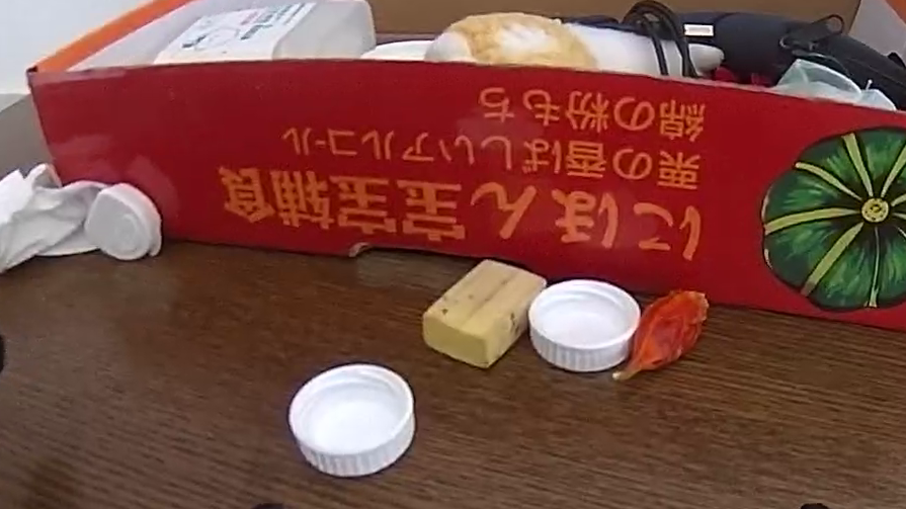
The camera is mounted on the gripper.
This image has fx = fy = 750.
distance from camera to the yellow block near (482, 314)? Around 20.3 centimetres.
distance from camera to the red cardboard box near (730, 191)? Around 19.8 centimetres.
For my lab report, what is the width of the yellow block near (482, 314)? I'd put it at 2.4 centimetres.
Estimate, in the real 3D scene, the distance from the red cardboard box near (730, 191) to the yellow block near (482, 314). Around 7.5 centimetres, point to point.
